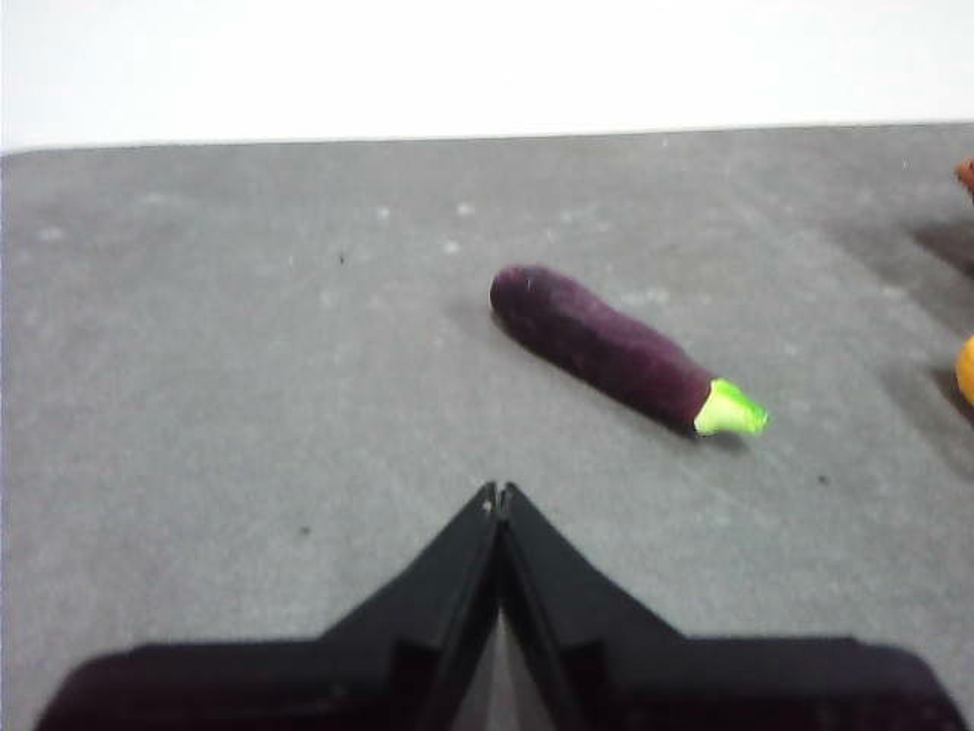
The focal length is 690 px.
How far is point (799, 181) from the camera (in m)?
0.60
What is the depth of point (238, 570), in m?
0.26
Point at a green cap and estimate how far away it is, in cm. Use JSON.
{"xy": [728, 410], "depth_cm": 29.7}
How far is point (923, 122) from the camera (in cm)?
75.7
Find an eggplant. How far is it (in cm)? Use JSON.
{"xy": [550, 312], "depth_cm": 36.0}
